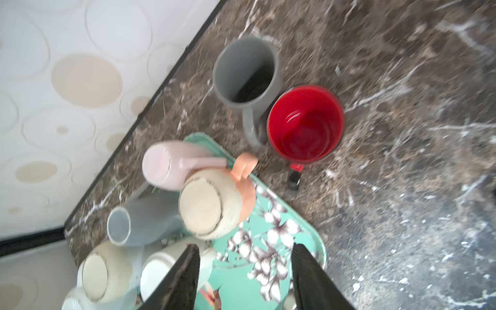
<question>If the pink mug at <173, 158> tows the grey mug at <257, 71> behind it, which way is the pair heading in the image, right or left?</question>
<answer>left</answer>
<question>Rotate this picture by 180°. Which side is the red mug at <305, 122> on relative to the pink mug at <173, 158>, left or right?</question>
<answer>left</answer>
